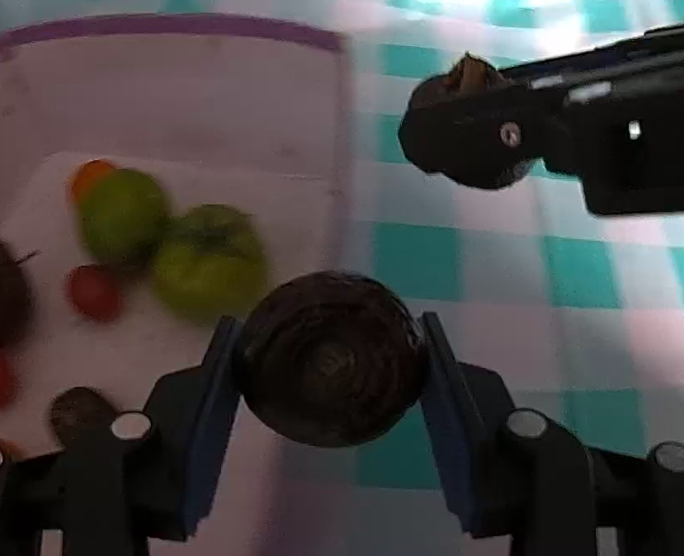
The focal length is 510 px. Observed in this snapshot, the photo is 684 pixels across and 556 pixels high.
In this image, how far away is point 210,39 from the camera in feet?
0.883

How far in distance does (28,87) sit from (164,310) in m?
0.192

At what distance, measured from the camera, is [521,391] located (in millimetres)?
268

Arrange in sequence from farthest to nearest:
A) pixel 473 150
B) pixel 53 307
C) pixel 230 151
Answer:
pixel 230 151, pixel 53 307, pixel 473 150

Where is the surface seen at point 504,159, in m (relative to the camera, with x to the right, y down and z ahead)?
(0.038, -0.026, 0.111)

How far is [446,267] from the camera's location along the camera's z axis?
0.311m

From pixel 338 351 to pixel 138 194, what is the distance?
20.7 cm

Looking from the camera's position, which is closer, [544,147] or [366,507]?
[544,147]

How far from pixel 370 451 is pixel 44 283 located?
22.3cm

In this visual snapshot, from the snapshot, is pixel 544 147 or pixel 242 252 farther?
pixel 242 252

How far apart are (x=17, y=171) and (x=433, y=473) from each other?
1.116 feet

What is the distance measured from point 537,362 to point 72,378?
10.44 inches

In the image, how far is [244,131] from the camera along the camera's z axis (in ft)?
1.051

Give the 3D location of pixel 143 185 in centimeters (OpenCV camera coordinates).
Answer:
(-11.2, -5.0, 26.8)

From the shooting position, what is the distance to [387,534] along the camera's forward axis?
0.228 metres

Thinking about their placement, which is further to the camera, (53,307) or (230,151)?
(230,151)

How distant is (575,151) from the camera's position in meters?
0.065

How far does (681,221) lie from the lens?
342 mm

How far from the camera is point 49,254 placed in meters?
0.299

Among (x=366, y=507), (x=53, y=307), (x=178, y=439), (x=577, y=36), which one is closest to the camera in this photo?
(x=178, y=439)

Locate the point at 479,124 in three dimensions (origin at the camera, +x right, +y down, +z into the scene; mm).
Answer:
(31, -33, 106)

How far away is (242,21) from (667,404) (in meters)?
0.343

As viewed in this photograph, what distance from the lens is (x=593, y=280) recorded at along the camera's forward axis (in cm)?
30.9
